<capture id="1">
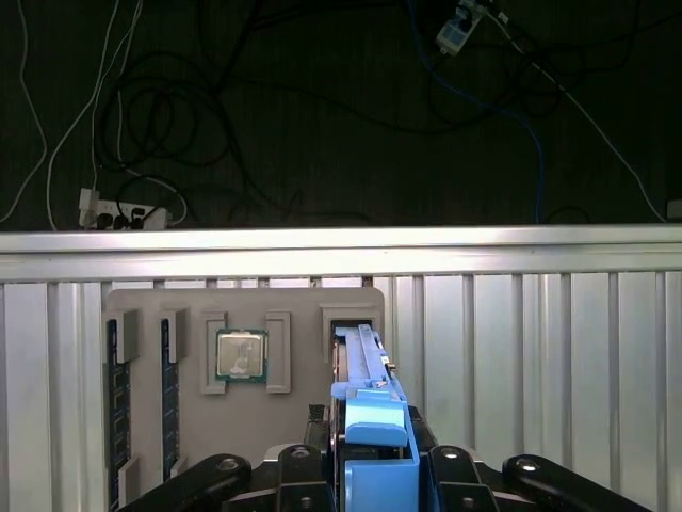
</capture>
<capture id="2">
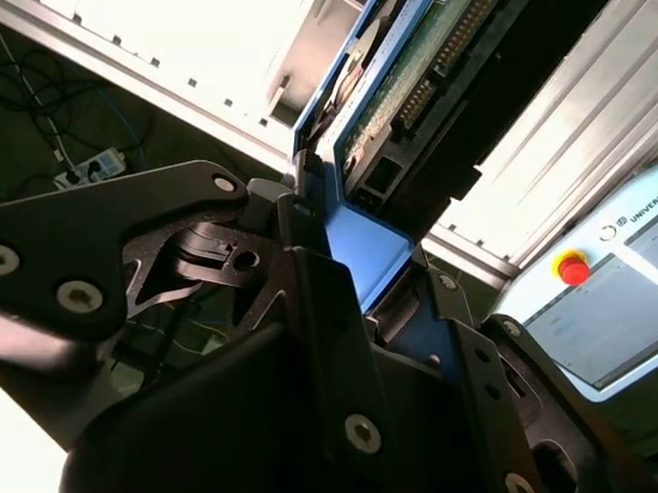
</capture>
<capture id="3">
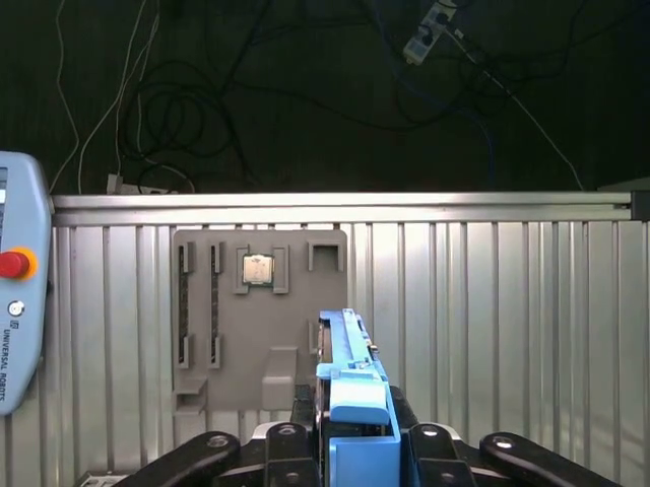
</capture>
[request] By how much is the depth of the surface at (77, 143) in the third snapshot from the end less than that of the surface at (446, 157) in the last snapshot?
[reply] 214 mm
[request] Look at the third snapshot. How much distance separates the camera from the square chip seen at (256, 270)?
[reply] Around 469 mm
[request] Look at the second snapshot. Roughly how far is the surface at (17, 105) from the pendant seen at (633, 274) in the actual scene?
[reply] Around 1508 mm
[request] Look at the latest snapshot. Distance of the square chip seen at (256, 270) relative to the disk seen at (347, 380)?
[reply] Around 348 mm
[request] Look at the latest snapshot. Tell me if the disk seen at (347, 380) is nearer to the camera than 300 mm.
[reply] Yep
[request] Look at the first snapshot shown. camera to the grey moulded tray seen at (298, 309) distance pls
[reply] Around 314 mm
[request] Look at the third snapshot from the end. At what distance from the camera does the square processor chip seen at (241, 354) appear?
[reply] Around 302 mm
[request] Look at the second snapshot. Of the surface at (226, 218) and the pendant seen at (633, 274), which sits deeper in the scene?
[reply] The pendant seen at (633, 274)
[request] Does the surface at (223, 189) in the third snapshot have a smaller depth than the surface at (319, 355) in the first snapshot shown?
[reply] Nope
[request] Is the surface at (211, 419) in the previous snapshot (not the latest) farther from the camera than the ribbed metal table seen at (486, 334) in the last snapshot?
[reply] Nope
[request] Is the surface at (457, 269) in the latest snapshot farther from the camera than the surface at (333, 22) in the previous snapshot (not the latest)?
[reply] Yep
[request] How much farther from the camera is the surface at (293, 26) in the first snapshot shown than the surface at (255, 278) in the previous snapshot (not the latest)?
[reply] 1025 mm
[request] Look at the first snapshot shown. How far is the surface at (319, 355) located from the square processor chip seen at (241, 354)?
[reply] Around 57 mm
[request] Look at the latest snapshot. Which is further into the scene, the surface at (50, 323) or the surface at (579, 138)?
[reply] The surface at (579, 138)
